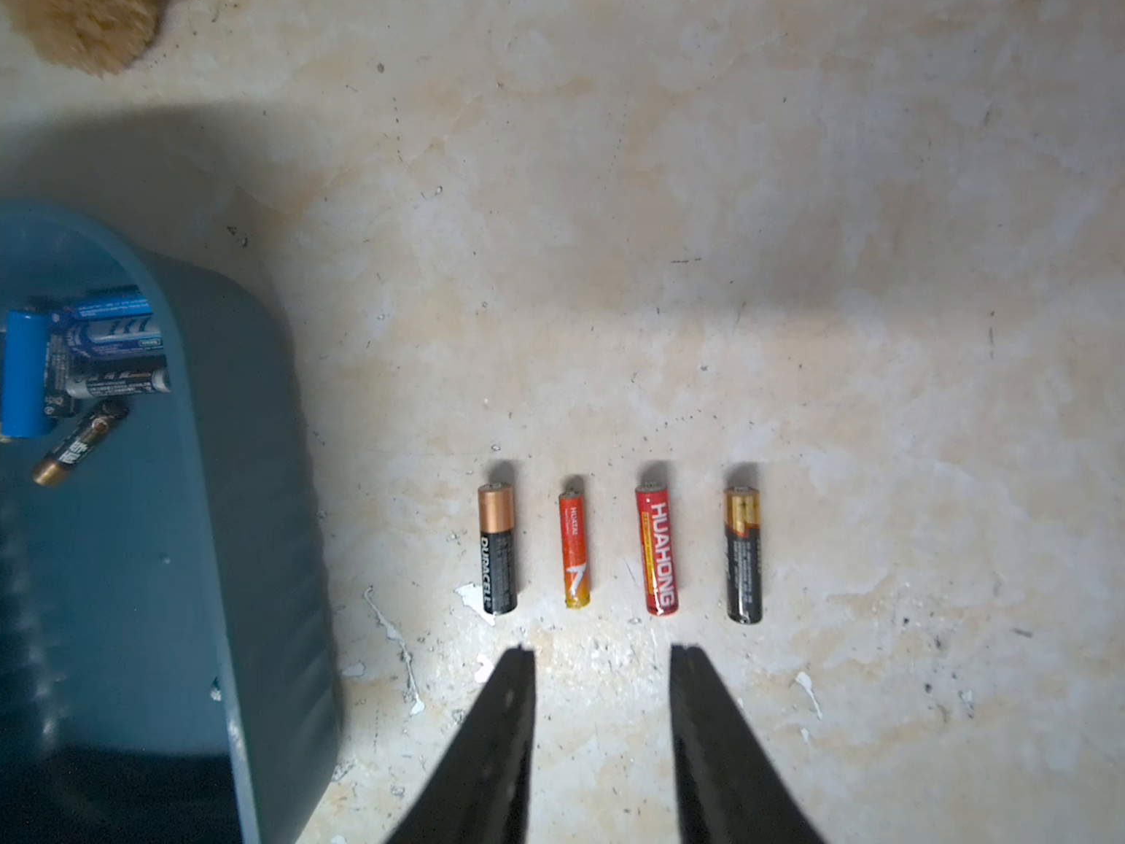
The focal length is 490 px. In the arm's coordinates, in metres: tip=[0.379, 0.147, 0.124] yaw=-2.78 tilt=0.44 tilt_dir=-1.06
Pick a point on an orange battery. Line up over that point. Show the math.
Orange battery: at (573, 542)
Spot straight below the gripper: (608, 521)
Error right in the image ≈ -0.014 m
Error up in the image ≈ -0.006 m
Image right, in the arm's axes = (cos(yaw), sin(yaw)) = (cos(-2.78), sin(-2.78)) = (-0.935, -0.354)
Image up, in the arm's axes = (-sin(yaw), cos(yaw)) = (0.354, -0.935)
Move = error right * image right + error up * image up = -0.014 * (-0.935, -0.354) + (-0.006) * (0.354, -0.935) = (0.011, 0.011) m
Target = tip + move = (0.379, 0.147) + (0.011, 0.011) = (0.390, 0.158) m
Distance to move = sqrt(0.011^2 + 0.011^2) = 0.016 m
Lined up already (within 0.02 m)? 0.016 < 0.02, so yes
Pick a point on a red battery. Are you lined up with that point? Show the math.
Red battery: at (657, 551)
Spot straight below the gripper: (608, 521)
Error right in the image ≈ 0.020 m
Error up in the image ≈ -0.007 m
Image right, in the arm's axes = (cos(yaw), sin(yaw)) = (cos(-2.78), sin(-2.78)) = (-0.935, -0.354)
Image up, in the arm's axes = (-sin(yaw), cos(yaw)) = (0.354, -0.935)
Move = error right * image right + error up * image up = 0.020 * (-0.935, -0.354) + (-0.007) * (0.354, -0.935) = (-0.021, -0.001) m
Target = tip + move = (0.379, 0.147) + (-0.021, -0.001) = (0.358, 0.146) m
Distance to move = sqrt((-0.021)^2 + (-0.001)^2) = 0.021 m
Lined up (within 0.02 m)? 0.021 >= 0.02, so no
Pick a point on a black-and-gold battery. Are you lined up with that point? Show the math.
Black-and-gold battery: at (743, 555)
Spot straight below the gripper: (608, 521)
Error right in the image ≈ 0.053 m
Error up in the image ≈ -0.008 m
Image right, in the arm's axes = (cos(yaw), sin(yaw)) = (cos(-2.78), sin(-2.78)) = (-0.935, -0.354)
Image up, in the arm's axes = (-sin(yaw), cos(yaw)) = (0.354, -0.935)
Move = error right * image right + error up * image up = 0.053 * (-0.935, -0.354) + (-0.008) * (0.354, -0.935) = (-0.052, -0.011) m
Target = tip + move = (0.379, 0.147) + (-0.052, -0.011) = (0.327, 0.136) m
Distance to move = sqrt((-0.052)^2 + (-0.011)^2) = 0.053 m
Lined up (within 0.02 m)? 0.053 >= 0.02, so no
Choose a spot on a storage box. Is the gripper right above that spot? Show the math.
Storage box: at (259, 500)
Spot straight below the gripper: (608, 521)
Error right in the image ≈ -0.125 m
Error up in the image ≈ 0.013 m
Image right, in the arm's axes = (cos(yaw), sin(yaw)) = (cos(-2.78), sin(-2.78)) = (-0.935, -0.354)
Image up, in the arm's axes = (-sin(yaw), cos(yaw)) = (0.354, -0.935)
Move = error right * image right + error up * image up = -0.125 * (-0.935, -0.354) + 0.013 * (0.354, -0.935) = (0.121, 0.032) m
Target = tip + move = (0.379, 0.147) + (0.121, 0.032) = (0.500, 0.179) m
Distance to move = sqrt(0.121^2 + 0.032^2) = 0.125 m
Lined up (within 0.02 m)? 0.125 >= 0.02, so no
